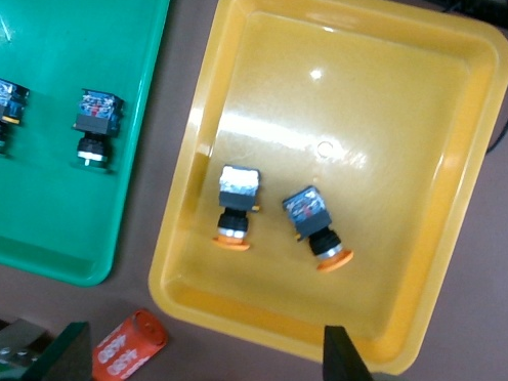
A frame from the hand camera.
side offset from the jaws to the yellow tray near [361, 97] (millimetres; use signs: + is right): +131
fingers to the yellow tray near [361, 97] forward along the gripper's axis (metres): 0.228
